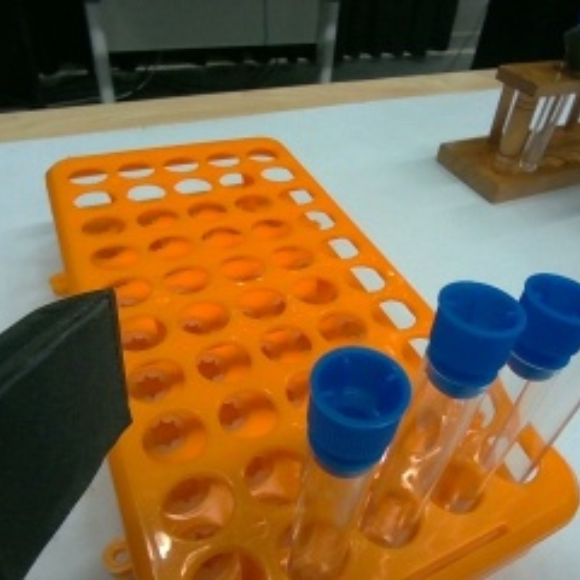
the blue cap at (358, 380) est. width: 14 mm
camera proximity the blue-capped test tube at (564, 308) vs the blue cap at (358, 380): the blue cap
line length the orange rack at (204, 228) to the blue-capped test tube at (564, 308): 163 mm
